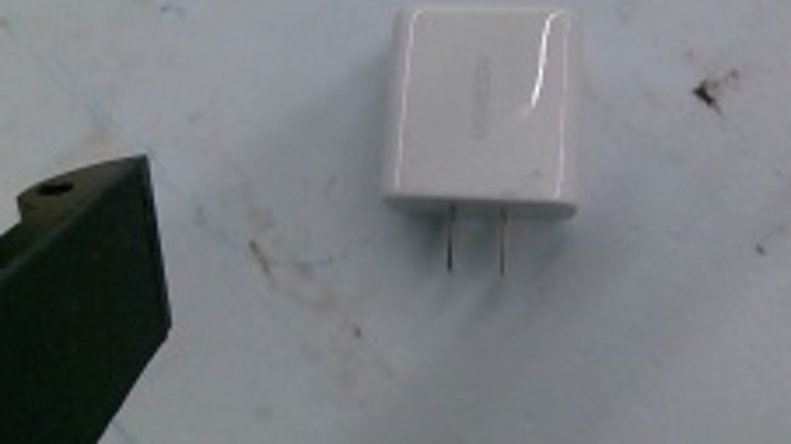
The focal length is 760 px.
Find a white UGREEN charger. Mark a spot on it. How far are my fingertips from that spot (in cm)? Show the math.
Where the fingertips would meet: at (520, 225), depth ≈ 11.4 cm
White UGREEN charger: at (484, 96), depth ≈ 18.0 cm
Ahead = object depth - fingertip depth = 18.0 - 11.4 = 6.6 cm
Right of the fingertips ≈ -0.3 cm
Down from the fingertips ≈ -2.6 cm
Total distance = sqrt(ahead^2 + right^2 + down^2) = sqrt(6.6^2 + (-0.3)^2 + (-2.6)^2) = 7.1 cm
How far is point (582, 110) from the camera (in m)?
0.206
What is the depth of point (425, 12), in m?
0.186
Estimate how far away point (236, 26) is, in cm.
22.0
